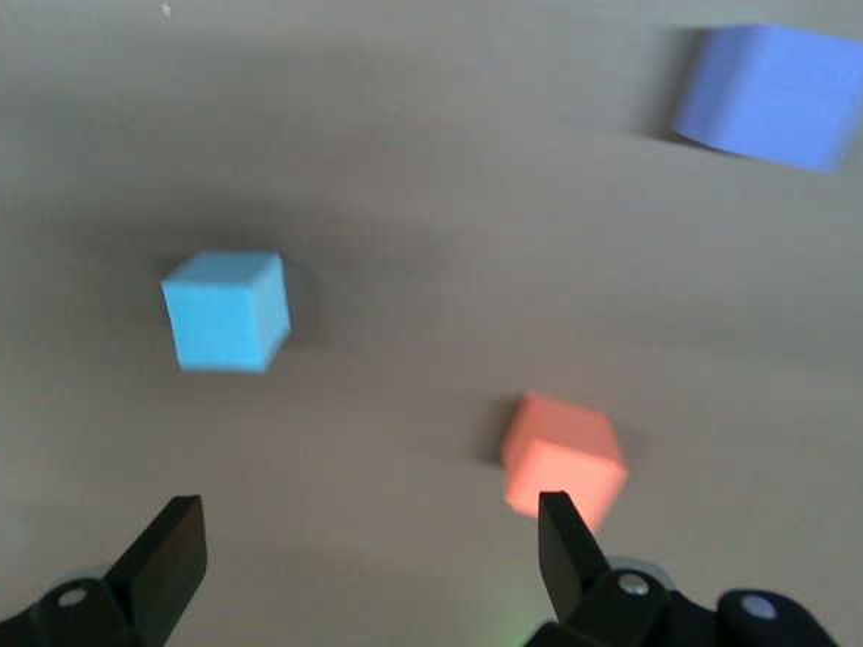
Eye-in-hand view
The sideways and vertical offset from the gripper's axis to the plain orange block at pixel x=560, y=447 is 12 cm to the right and 7 cm down.
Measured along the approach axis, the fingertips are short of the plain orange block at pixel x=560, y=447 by 22 cm.
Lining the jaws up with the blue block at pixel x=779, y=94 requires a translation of 20 cm to the right and 15 cm up.
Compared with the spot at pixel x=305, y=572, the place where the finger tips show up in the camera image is higher.
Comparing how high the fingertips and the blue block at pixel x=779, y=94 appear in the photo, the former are lower.
